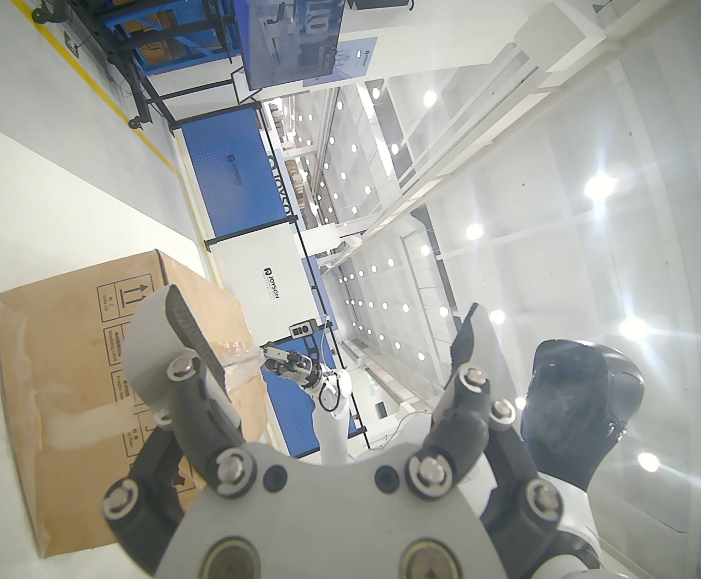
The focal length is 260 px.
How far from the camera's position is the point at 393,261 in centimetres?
679.4

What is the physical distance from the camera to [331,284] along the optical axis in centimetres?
804.7

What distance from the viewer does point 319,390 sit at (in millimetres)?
660

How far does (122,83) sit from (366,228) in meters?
5.320

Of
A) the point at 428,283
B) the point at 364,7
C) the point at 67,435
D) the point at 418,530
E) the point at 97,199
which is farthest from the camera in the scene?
the point at 428,283

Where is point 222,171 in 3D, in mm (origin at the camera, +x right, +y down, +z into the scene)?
(-1137, -1232, 2589)

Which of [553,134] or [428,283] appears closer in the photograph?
[553,134]

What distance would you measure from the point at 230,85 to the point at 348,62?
3.949ft

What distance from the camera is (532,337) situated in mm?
4068

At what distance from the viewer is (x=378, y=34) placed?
221.3 cm

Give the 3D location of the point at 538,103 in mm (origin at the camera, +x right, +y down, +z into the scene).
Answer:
(2385, -2231, 2866)

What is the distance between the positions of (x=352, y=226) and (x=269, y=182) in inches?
161.52

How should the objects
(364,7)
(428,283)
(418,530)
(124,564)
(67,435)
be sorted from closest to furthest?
1. (418,530)
2. (67,435)
3. (124,564)
4. (364,7)
5. (428,283)

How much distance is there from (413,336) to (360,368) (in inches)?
71.30

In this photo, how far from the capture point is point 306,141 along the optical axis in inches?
267.76

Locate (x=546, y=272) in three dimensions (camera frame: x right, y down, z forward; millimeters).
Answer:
(3032, -304, 3629)

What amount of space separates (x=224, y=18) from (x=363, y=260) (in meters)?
6.165

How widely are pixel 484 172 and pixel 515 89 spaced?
4.632 ft

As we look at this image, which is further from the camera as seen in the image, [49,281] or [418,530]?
[49,281]

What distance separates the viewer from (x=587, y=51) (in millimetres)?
1998

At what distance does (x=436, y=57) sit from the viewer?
2598 mm

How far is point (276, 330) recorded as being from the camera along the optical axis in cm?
267.9

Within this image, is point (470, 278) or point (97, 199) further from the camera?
point (470, 278)
